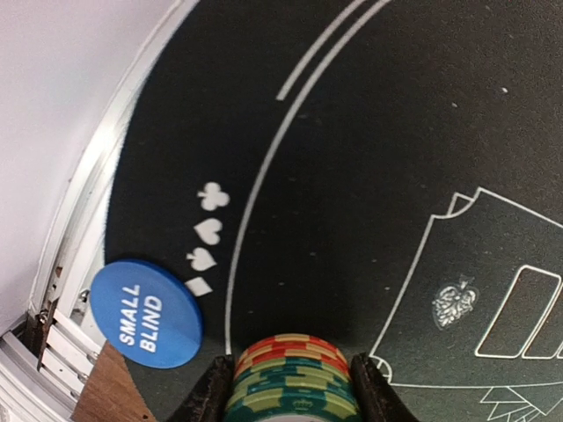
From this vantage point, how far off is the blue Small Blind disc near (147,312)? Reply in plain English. 96mm from the camera.
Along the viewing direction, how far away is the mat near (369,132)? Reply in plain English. Approximately 83mm.
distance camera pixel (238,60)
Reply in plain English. 78mm.
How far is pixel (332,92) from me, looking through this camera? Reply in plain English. It's about 80mm away.
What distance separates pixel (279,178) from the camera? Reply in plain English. The depth is 87mm.
